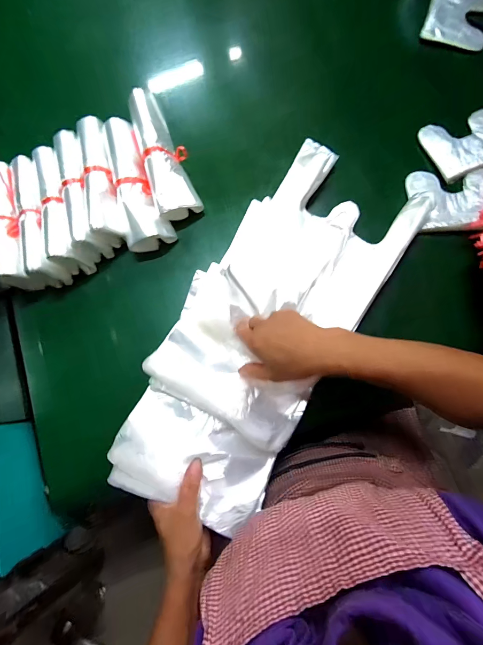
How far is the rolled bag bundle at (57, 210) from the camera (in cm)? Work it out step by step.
Opposite edges: (42, 146), (67, 270)
Physical size: about 20.0 cm
Size in the image = sqrt((67 - 42)^2 + (270 - 146)^2) = 126 px
Focal length: about 300 px
Distance = focal length * physical size / size in the image = 300 * 20.0 / 126 = 47.6 cm
